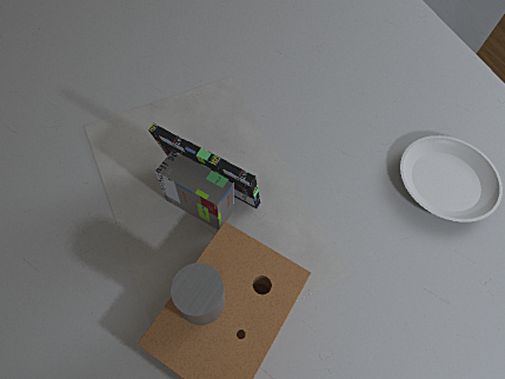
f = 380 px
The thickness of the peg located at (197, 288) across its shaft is 0.05 m.
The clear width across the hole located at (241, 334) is 0.01 m.
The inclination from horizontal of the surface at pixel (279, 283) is 0 deg.
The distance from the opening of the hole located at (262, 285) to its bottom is 0.03 m.
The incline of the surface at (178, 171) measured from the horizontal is 0 deg.
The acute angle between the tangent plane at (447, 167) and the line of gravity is 90 deg.
